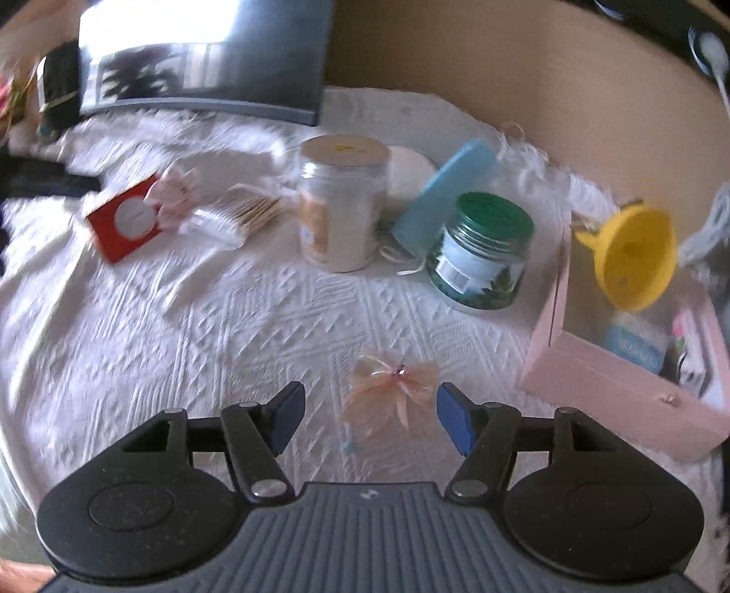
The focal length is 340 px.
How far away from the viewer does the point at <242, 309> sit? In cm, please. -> That's 25cm.
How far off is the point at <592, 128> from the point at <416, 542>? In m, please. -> Close to 0.43m.
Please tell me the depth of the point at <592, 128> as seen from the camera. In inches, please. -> Its depth is about 12in.
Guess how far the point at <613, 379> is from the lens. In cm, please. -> Approximately 18cm.
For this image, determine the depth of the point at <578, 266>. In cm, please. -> That's 24cm.
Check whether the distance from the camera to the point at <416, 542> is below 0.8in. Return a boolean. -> false
